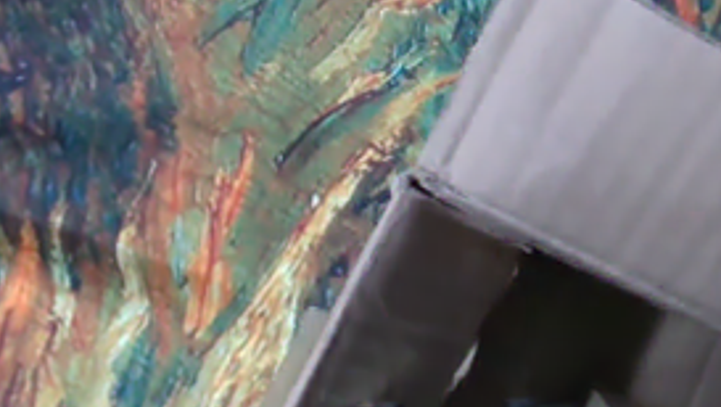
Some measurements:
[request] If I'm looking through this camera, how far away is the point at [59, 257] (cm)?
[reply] 38.0 cm
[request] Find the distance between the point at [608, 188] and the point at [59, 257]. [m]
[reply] 0.224 m
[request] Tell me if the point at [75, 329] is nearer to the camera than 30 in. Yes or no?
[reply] yes
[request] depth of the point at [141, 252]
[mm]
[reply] 378 mm
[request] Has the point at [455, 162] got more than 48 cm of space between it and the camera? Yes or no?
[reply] no
